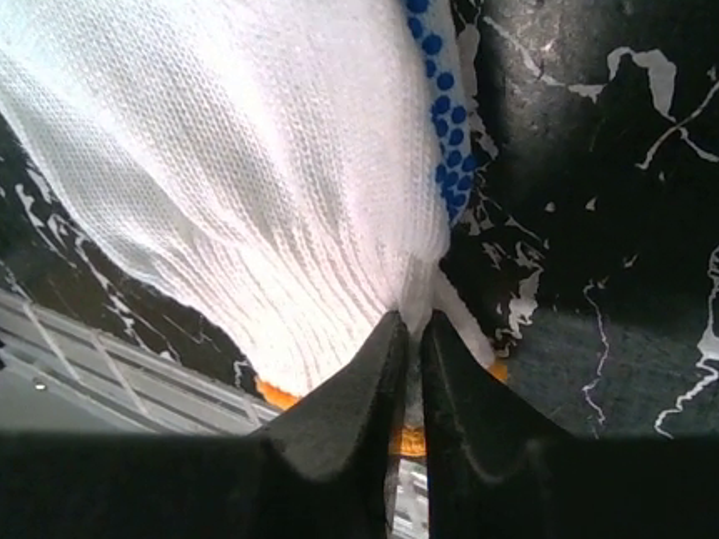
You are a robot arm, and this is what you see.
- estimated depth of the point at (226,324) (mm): 183
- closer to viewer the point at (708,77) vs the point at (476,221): point at (708,77)
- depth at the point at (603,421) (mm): 157
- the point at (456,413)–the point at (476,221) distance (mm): 57
